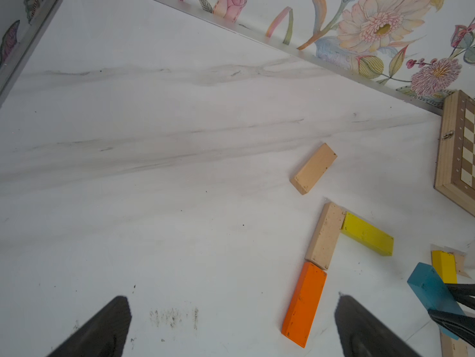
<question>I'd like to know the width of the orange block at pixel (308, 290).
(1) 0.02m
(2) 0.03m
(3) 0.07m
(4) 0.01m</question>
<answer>2</answer>
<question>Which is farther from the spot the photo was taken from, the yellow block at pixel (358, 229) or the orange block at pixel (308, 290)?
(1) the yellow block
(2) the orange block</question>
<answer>1</answer>
